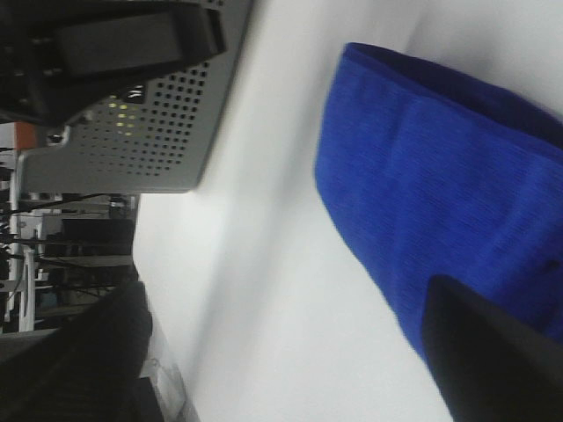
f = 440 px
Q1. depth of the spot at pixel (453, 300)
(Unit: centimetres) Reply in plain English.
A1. Relative to the camera, the spot at pixel (453, 300) sits at a depth of 10.2 cm.

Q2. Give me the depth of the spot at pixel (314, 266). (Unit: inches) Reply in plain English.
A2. The estimated depth of the spot at pixel (314, 266) from the camera is 12.9 in.

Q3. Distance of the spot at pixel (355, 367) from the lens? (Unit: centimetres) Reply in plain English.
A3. Looking through the camera, the spot at pixel (355, 367) is about 29.3 cm away.

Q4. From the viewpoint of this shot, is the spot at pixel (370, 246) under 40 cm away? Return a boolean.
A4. True

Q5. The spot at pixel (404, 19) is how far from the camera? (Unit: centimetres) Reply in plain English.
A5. In camera coordinates, the spot at pixel (404, 19) has a depth of 26.0 cm.

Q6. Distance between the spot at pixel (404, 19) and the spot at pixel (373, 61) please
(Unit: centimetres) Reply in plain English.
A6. A straight line from the spot at pixel (404, 19) to the spot at pixel (373, 61) would be 5.9 cm long.

